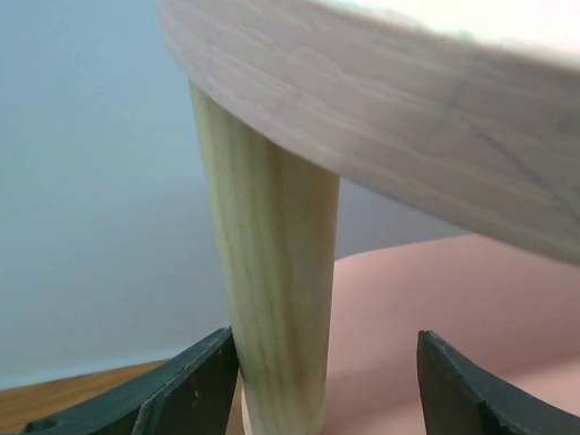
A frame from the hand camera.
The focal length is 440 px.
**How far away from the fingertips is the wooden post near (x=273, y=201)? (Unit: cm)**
7.2 centimetres

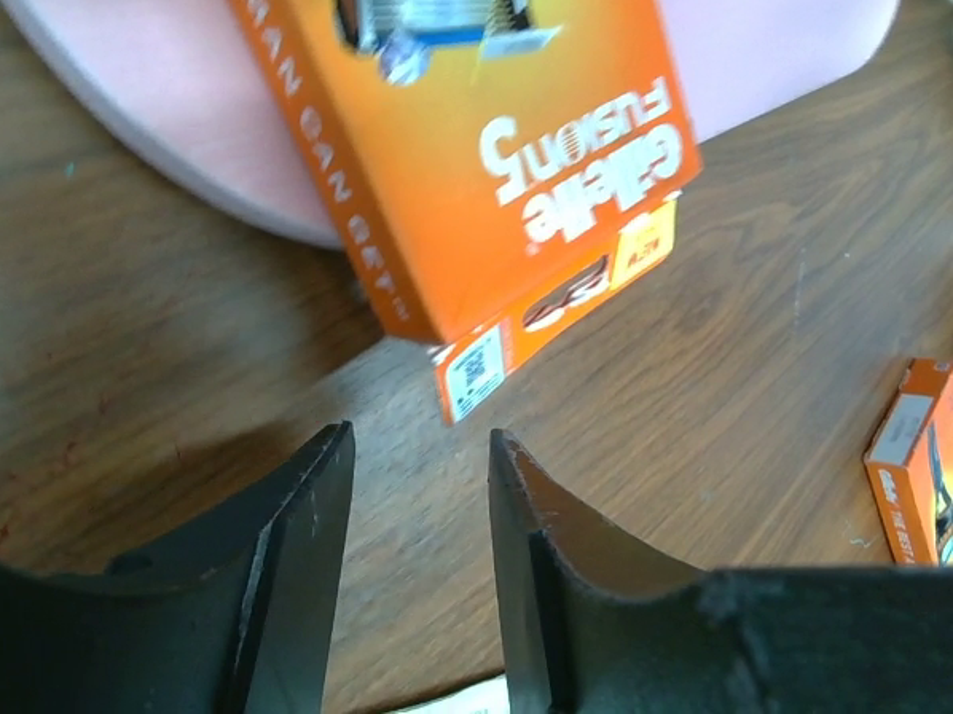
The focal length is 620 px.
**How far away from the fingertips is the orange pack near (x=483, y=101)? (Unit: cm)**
7.7 centimetres

